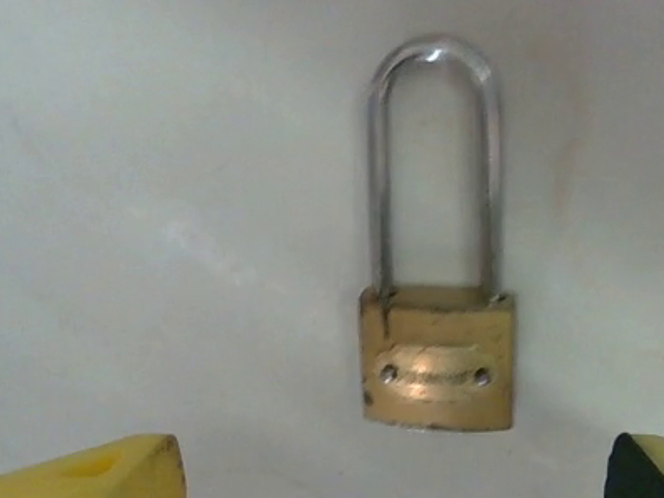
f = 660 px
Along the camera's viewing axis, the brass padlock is 0.123 m out.
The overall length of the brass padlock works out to 0.074 m.
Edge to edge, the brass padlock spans 0.025 m.
